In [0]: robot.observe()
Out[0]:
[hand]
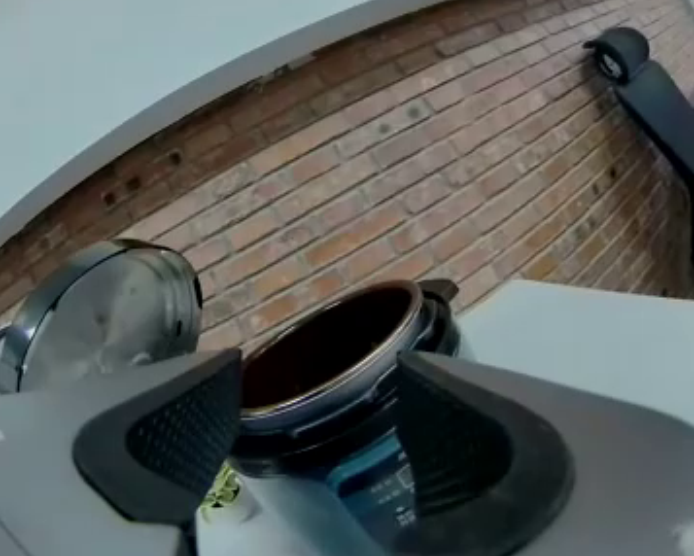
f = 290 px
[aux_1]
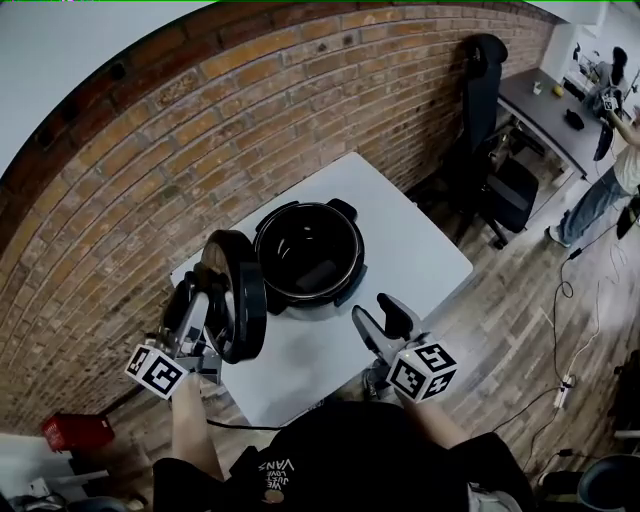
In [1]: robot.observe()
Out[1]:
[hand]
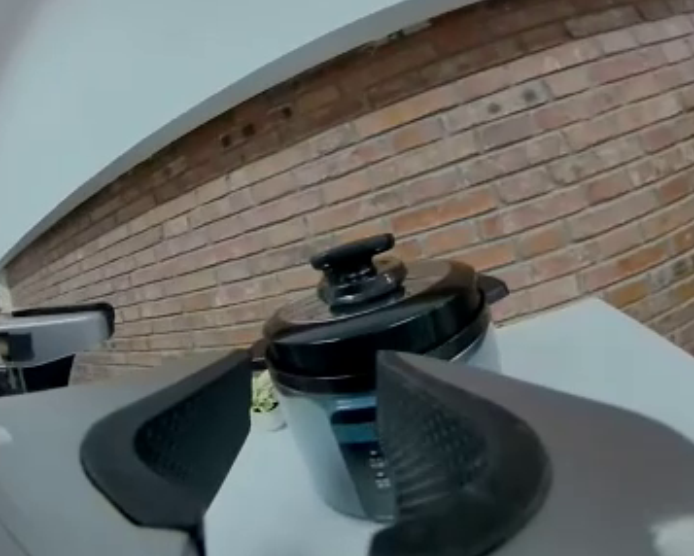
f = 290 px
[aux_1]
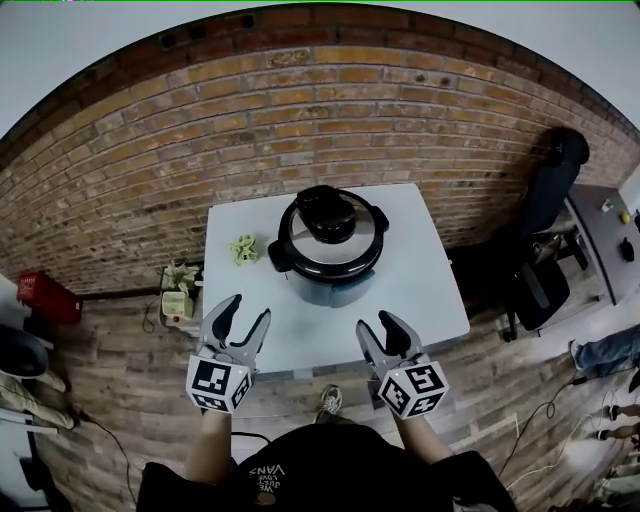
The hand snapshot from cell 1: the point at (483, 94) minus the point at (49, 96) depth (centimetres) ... -14.7
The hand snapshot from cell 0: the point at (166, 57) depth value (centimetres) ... 39.5
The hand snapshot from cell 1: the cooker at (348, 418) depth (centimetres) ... 22.5
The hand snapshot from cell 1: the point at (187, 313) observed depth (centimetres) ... 84.7
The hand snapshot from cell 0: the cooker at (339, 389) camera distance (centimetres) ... 17.7
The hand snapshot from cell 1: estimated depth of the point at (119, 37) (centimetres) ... 53.8
